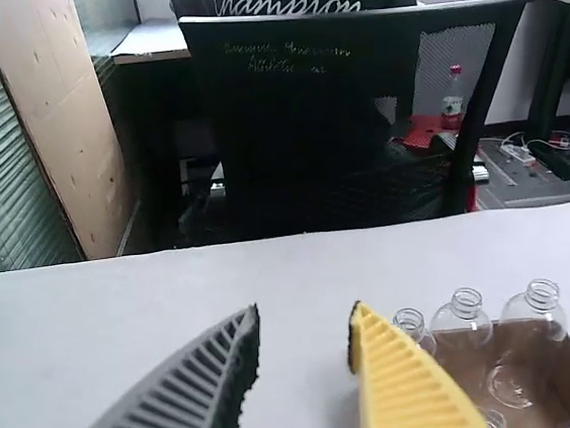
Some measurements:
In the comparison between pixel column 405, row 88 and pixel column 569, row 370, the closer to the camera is pixel column 569, row 370.
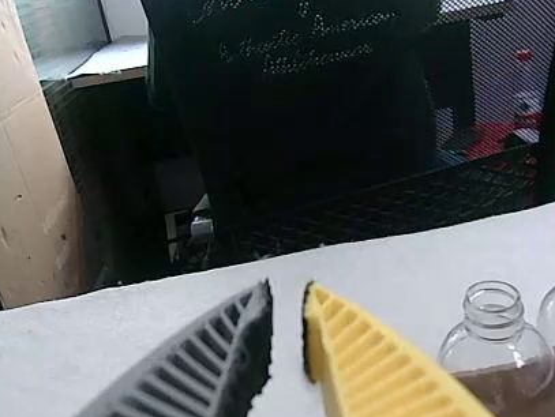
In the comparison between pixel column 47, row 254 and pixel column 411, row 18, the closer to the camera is pixel column 411, row 18.
